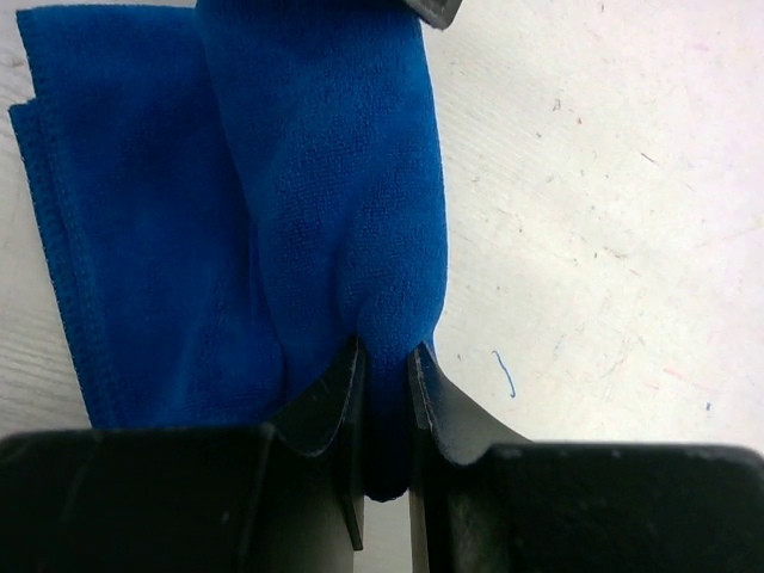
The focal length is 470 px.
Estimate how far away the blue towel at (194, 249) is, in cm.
15.0
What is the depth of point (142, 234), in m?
0.16
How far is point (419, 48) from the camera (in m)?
0.15
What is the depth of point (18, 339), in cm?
15.0
